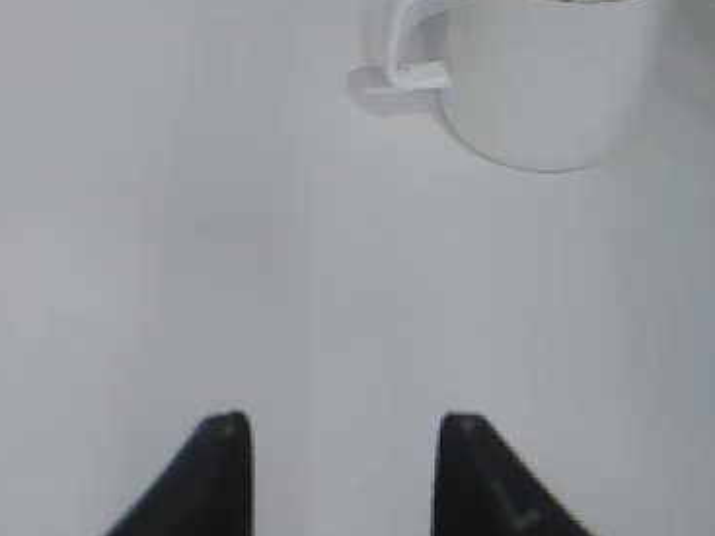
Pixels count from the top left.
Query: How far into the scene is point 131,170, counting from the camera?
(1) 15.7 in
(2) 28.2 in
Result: (1) 15.7 in
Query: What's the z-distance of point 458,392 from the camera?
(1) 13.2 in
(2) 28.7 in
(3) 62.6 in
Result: (1) 13.2 in
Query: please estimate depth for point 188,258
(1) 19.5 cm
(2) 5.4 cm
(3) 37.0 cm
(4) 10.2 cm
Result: (3) 37.0 cm
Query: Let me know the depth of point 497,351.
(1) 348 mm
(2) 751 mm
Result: (1) 348 mm
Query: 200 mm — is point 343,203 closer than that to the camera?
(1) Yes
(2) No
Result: (2) No
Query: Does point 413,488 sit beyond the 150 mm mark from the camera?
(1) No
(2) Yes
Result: (2) Yes
